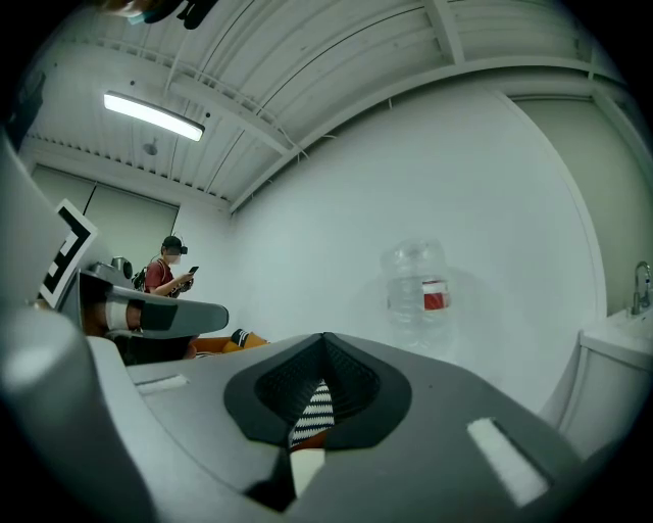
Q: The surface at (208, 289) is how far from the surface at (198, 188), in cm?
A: 187.3 cm.
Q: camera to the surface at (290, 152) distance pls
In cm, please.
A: 159.0 cm.
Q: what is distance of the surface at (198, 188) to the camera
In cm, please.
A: 224.4 cm.
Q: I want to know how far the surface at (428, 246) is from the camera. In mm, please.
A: 535 mm.
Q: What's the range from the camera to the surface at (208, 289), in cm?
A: 225.7 cm.
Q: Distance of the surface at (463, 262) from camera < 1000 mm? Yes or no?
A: Yes.
